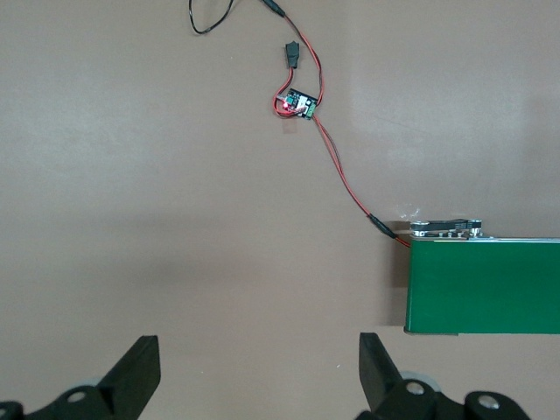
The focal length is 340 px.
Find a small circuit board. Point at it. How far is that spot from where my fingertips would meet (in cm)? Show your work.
Where the fingertips would meet: at (261, 342), depth ≈ 16.4 cm
Small circuit board: at (296, 101), depth ≈ 54.2 cm
Ahead = object depth − fingertip depth = 54.2 − 16.4 = 37.8 cm
Right of the fingertips ≈ 3.2 cm
Down from the fingertips ≈ -24.3 cm
Straight-line distance = √(ahead² + right² + down²) = √(37.8² + 3.2² + (-24.3)²) = 45.1 cm
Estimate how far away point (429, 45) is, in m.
0.534
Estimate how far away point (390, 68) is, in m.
0.541
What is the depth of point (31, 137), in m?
0.566
